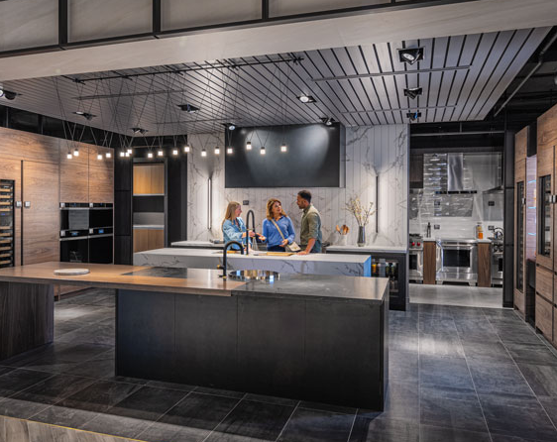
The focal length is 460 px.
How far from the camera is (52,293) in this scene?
17.7 ft

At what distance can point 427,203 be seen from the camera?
10096mm

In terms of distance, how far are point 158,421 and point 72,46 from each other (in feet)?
9.19

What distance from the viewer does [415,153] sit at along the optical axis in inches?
392

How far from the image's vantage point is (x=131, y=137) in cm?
978

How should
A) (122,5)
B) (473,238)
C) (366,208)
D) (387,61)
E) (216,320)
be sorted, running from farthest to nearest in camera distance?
(473,238)
(366,208)
(387,61)
(216,320)
(122,5)

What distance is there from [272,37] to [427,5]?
3.34 ft

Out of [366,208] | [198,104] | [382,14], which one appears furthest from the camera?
[366,208]

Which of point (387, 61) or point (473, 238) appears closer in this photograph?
point (387, 61)

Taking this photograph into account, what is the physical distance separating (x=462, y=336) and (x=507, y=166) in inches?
127

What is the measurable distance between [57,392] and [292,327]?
81.1 inches

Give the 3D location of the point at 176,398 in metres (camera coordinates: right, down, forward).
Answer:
(-0.83, 1.45, 3.73)

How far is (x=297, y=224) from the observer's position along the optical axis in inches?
336

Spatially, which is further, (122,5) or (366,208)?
(366,208)

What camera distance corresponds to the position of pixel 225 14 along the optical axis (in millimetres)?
3016

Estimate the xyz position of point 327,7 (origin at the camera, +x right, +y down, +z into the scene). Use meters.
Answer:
(0.30, -1.29, 2.81)

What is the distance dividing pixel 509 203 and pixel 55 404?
23.4 feet

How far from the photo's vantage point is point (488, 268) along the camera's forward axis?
31.5ft

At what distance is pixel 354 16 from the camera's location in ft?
9.11

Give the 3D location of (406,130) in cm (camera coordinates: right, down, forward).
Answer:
(220, -156, 802)

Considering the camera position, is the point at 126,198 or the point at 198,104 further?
the point at 126,198

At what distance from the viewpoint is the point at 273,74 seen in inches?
205

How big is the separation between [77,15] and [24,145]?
4249 mm
